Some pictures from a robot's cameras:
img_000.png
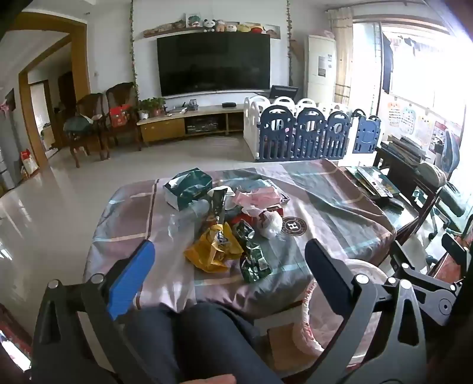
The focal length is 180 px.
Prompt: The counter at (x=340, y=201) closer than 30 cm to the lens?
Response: no

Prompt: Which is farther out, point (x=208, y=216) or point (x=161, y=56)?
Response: Point (x=161, y=56), it's more distant.

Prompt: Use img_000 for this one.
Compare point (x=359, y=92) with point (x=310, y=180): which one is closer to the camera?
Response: I'd say point (x=310, y=180).

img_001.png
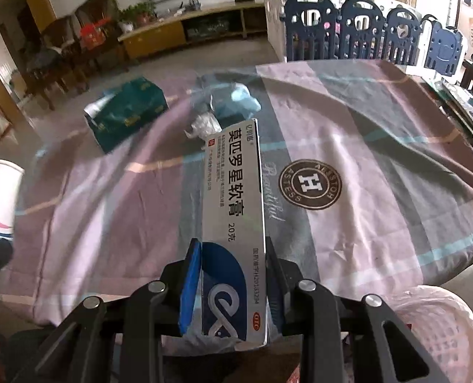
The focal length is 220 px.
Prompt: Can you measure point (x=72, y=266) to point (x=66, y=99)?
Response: Estimated: 283 cm.

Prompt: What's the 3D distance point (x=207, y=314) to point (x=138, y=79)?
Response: Approximately 44 cm.

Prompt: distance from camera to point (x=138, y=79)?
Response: Somewhere near 38 cm.

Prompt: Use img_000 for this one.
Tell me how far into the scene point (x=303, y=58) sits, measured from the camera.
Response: 227 cm or so.

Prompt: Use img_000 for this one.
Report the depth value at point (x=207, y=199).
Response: 64 cm.

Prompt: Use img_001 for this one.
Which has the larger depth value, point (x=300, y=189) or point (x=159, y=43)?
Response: Point (x=159, y=43) is deeper.

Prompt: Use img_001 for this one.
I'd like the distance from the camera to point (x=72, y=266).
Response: The camera is 24 cm from point (x=72, y=266).

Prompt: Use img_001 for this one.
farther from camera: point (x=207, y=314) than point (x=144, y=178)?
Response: no

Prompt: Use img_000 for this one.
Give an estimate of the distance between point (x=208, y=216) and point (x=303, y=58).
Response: approx 317 cm

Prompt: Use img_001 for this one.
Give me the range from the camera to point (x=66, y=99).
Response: 199 cm from the camera.

